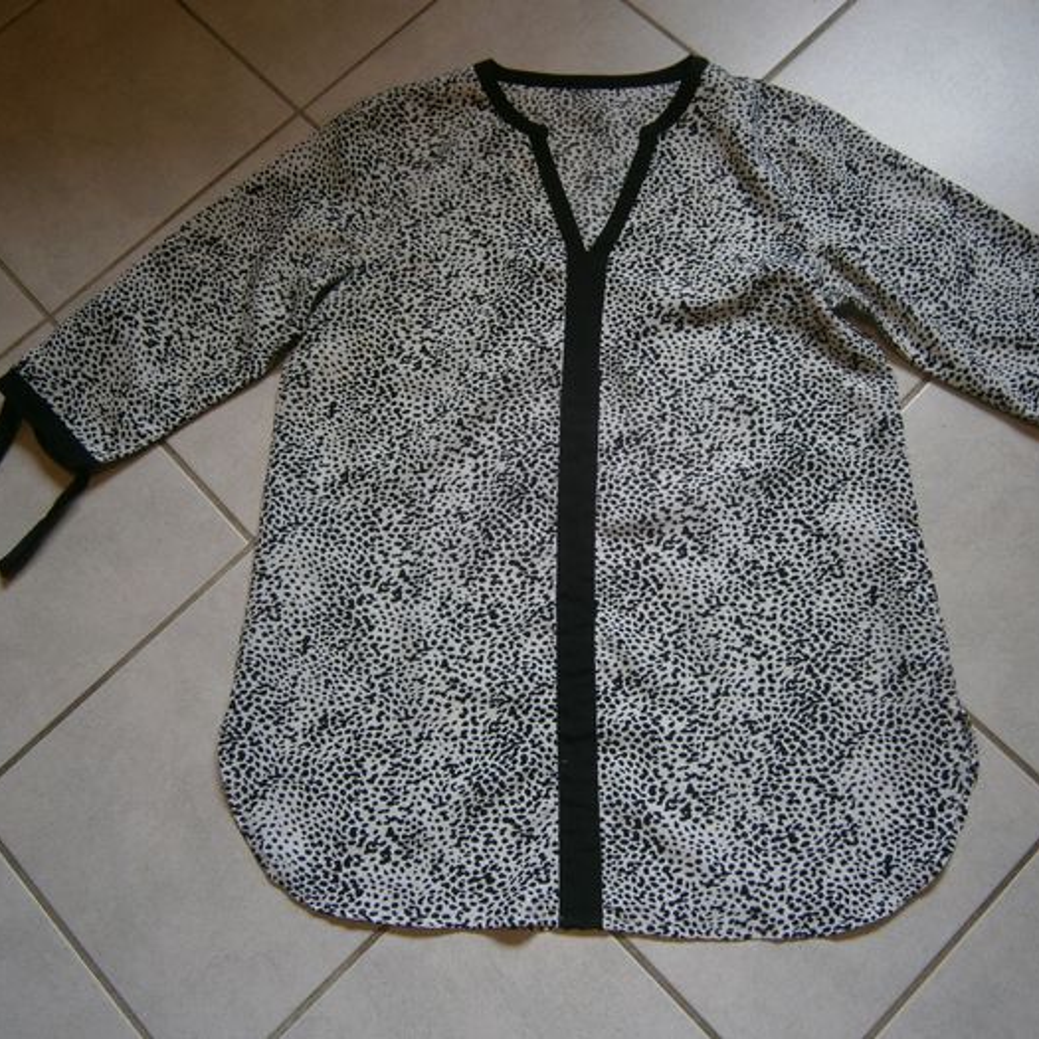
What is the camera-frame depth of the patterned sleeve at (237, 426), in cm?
96.7
